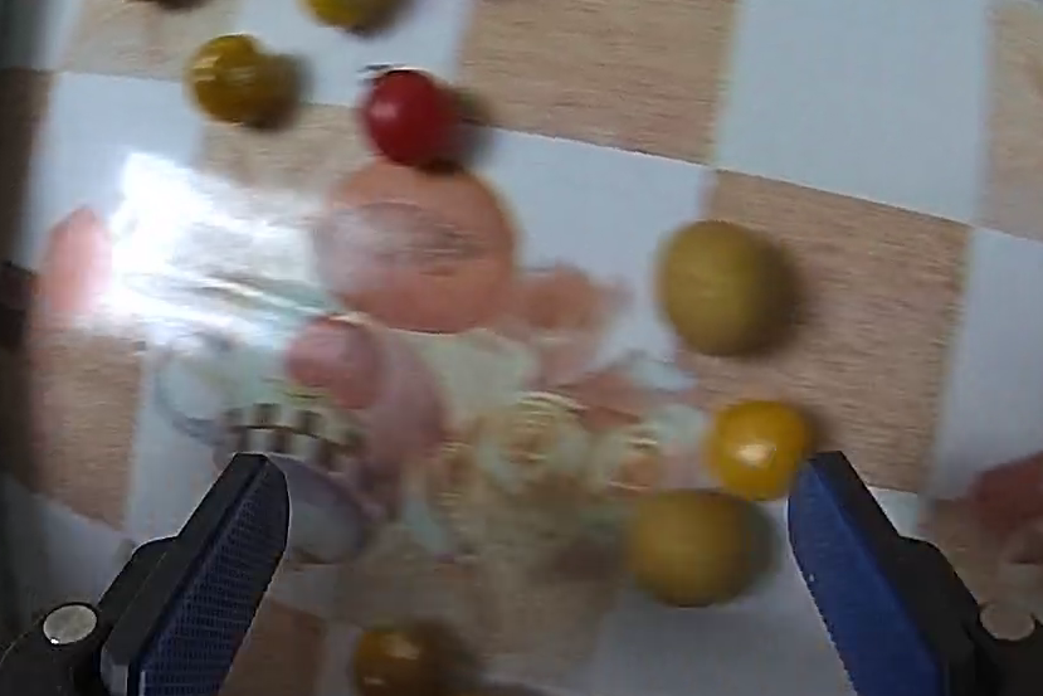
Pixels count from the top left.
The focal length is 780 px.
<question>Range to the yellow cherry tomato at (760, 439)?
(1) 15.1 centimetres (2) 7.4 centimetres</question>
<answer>1</answer>
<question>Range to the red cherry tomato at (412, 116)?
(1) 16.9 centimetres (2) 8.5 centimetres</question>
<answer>1</answer>
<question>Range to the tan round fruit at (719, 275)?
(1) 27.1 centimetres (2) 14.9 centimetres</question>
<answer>2</answer>
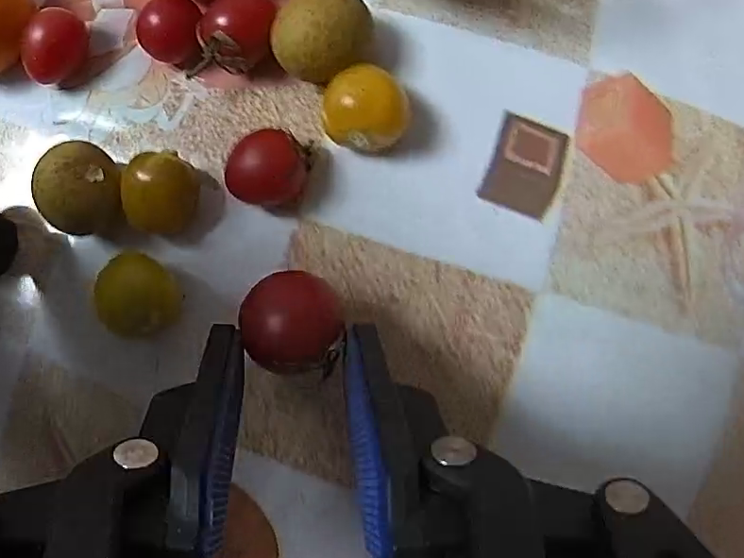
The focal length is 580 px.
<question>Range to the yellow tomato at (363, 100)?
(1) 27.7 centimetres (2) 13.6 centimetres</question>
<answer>2</answer>
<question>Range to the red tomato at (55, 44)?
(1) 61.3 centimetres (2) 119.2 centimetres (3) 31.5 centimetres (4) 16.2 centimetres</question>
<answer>4</answer>
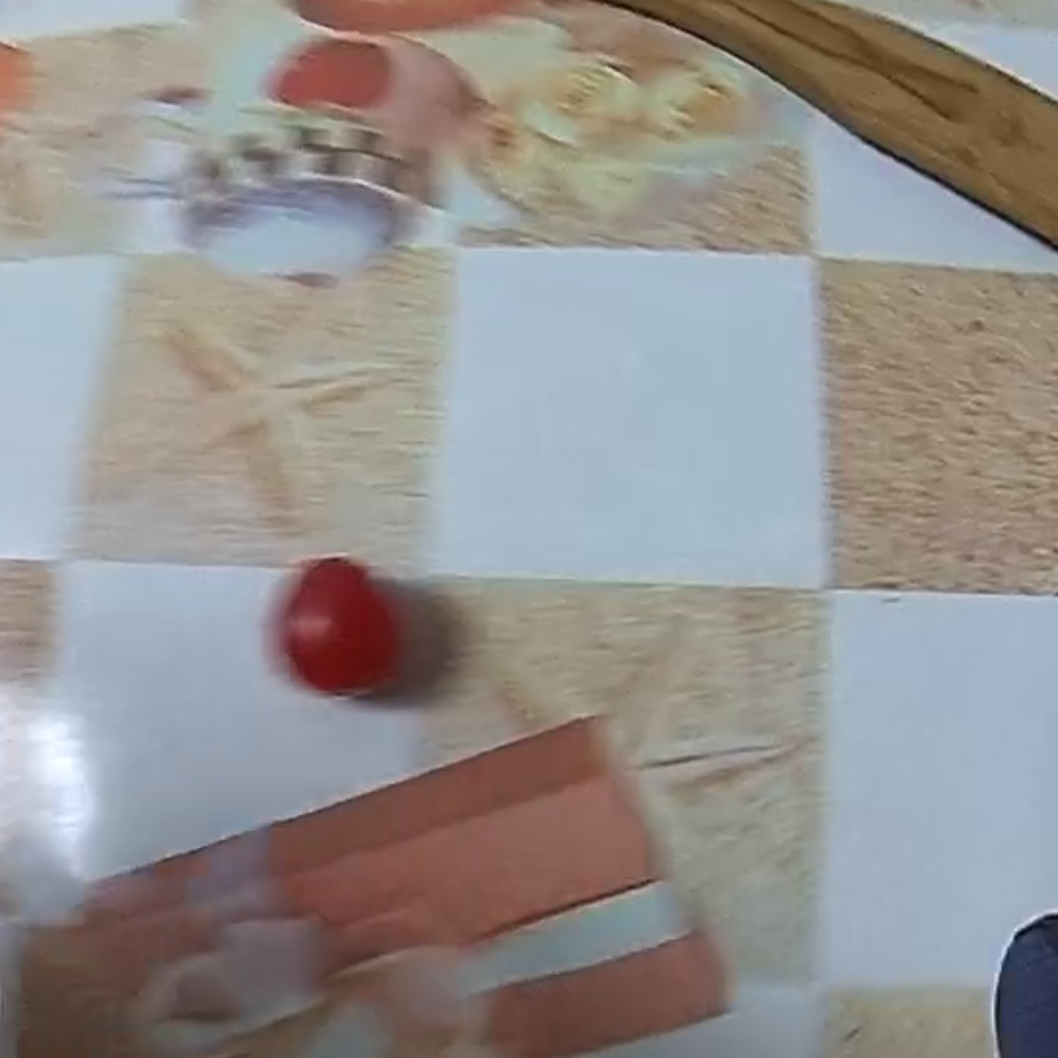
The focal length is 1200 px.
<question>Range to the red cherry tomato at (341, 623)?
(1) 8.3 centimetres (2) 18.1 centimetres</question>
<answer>2</answer>
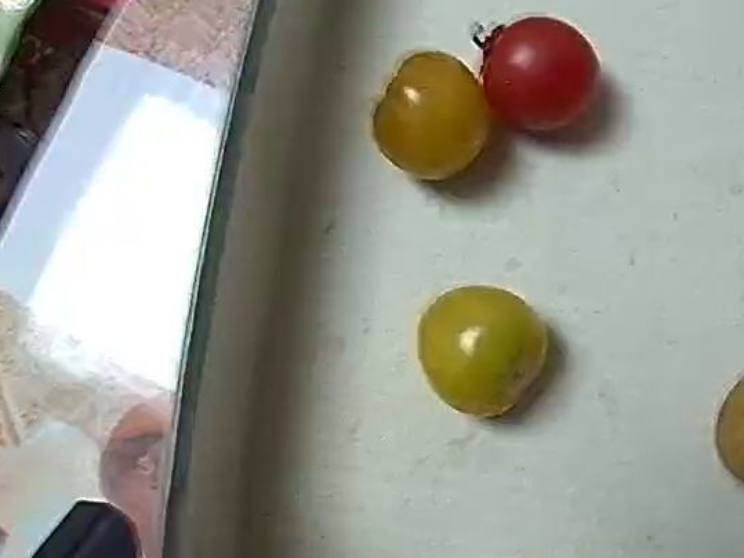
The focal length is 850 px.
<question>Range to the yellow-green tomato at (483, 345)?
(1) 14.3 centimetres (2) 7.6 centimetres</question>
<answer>1</answer>
